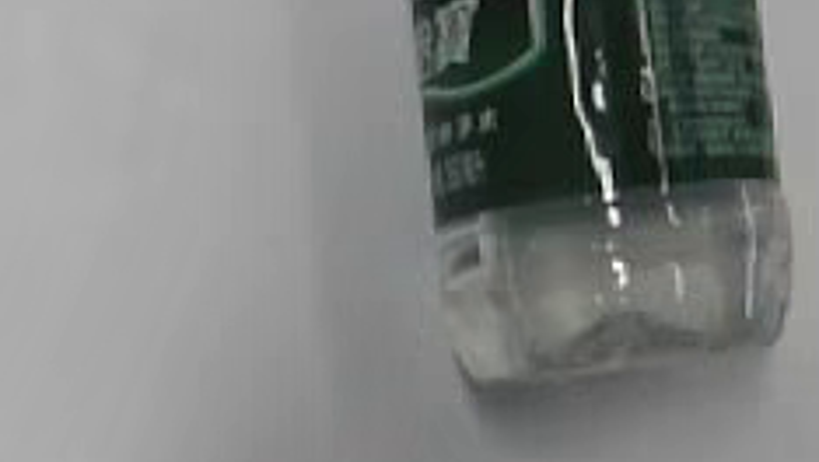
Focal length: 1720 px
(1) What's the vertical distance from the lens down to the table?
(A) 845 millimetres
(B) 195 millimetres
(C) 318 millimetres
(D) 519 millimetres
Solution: C
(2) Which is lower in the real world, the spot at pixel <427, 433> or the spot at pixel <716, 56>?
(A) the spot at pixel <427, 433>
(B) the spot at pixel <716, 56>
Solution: A
